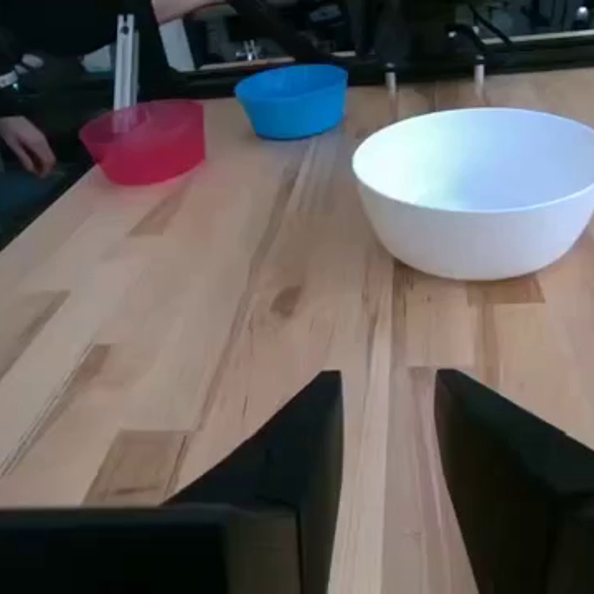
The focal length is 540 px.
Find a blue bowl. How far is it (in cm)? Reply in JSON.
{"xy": [307, 99], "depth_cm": 53.2}
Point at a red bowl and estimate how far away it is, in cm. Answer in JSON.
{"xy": [146, 142], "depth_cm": 48.5}
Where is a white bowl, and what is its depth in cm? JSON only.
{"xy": [484, 179], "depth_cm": 40.0}
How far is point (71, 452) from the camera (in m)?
0.257
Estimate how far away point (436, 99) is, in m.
0.612
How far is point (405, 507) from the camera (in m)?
0.217
